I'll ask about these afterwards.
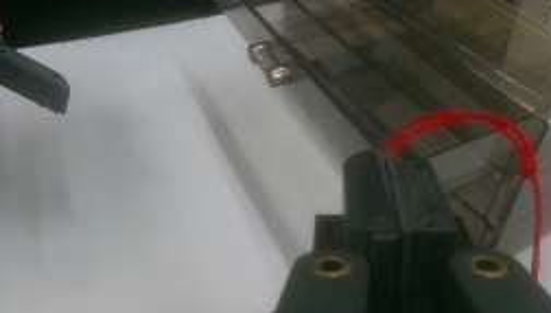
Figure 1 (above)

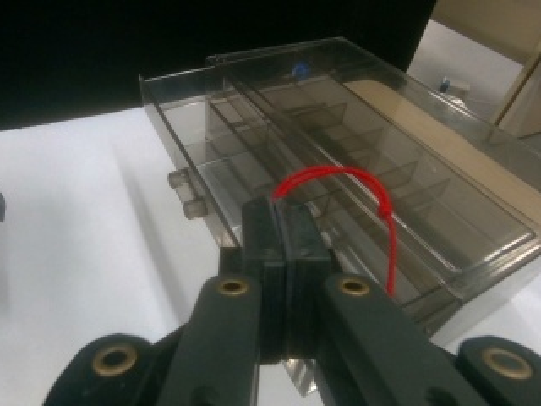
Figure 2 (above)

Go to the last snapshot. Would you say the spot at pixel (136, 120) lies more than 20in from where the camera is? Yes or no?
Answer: No
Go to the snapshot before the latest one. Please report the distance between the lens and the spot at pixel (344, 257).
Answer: 2.9in
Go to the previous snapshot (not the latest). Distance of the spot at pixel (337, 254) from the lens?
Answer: 2.9in
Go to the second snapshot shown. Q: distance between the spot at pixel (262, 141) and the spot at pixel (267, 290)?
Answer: 7.2in
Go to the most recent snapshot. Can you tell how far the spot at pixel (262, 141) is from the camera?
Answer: 10.0in
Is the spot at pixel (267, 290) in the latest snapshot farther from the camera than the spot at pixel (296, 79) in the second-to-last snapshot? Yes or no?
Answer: No
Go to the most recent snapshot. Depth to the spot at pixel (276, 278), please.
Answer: 3.2in
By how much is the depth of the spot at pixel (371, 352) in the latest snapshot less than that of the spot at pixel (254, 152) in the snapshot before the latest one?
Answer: 10.7in
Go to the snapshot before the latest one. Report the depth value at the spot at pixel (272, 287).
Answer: 9.9in
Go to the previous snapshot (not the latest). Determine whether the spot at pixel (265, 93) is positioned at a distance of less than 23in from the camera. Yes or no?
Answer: Yes
